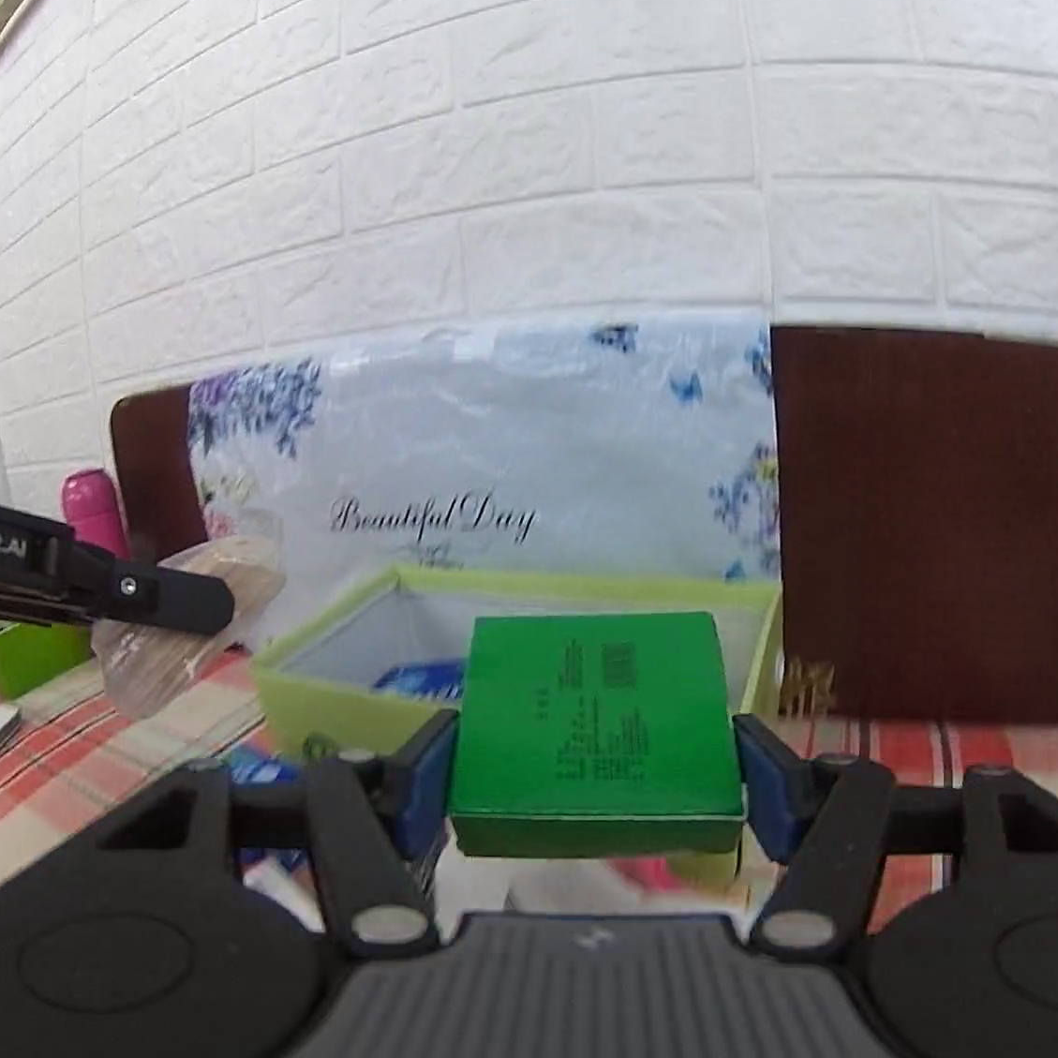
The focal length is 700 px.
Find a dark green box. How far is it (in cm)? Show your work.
Position in the image: (593, 745)
Endpoints: (459, 739), (731, 731)
Size in the image = √((731 - 459)² + (739 - 731)²) = 272 px
Real size ≈ 5.1 cm
Depth = focal length · real size / size in the image = 700 · 5.1 / 272 = 13.1 cm
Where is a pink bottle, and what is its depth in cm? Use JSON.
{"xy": [88, 496], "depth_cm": 53.7}
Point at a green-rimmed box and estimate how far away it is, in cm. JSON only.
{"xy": [411, 614], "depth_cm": 49.9}
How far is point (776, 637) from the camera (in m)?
0.380
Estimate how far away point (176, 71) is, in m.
0.442
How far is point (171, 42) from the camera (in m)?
0.432
